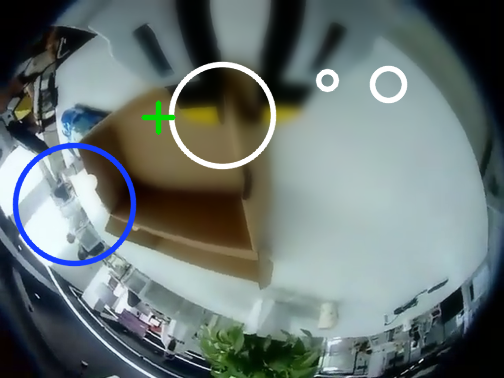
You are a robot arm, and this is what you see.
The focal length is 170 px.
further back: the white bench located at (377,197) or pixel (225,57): The white bench located at (377,197)
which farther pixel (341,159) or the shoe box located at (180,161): The shoe box located at (180,161)
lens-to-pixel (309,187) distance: 19.6 cm
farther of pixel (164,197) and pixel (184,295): Pixel (184,295)
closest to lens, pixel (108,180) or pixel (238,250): Pixel (238,250)
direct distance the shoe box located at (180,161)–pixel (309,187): 17.8 cm
